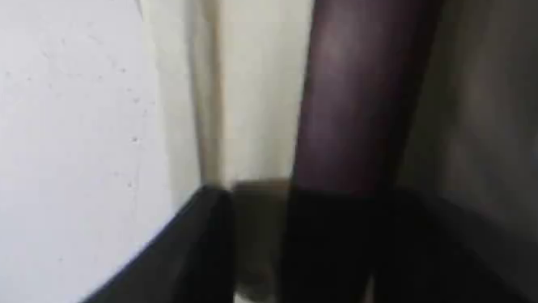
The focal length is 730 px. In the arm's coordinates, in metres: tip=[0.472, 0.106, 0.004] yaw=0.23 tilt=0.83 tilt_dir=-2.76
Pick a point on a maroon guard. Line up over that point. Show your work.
Maroon guard: at (379, 17)
Spot straight below the gripper: (358, 213)
Error right in the picture ≈ 0.018 m
Error up in the picture ≈ 0.048 m
Picture right, in the arm's axes = (cos(yaw), sin(yaw)) = (cos(0.23), sin(0.23)) = (0.974, 0.228)
Picture up, in the arm's axes = (-sin(yaw), cos(yaw)) = (-0.228, 0.974)
Move = error right × picture right + error up × picture up = 0.018 × (0.974, 0.228) + 0.048 × (-0.228, 0.974) = (0.007, 0.051) m
Target = tip + move = (0.472, 0.106) + (0.007, 0.051) = (0.479, 0.157) m
Length of the move = √(0.007² + 0.051²) = 0.051 m
Lined up already (within 0.02 m)? 0.051 ≥ 0.02, so no
